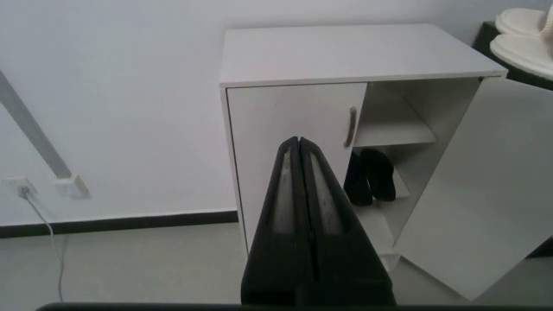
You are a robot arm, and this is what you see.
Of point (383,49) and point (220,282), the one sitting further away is point (220,282).
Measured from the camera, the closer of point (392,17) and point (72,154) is point (392,17).
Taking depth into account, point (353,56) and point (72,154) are 75.5cm apart.
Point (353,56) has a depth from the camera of 45.4cm.
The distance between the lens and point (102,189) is 85.8cm.
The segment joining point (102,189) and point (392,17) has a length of 91.4cm.
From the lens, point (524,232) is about 53.5cm away.
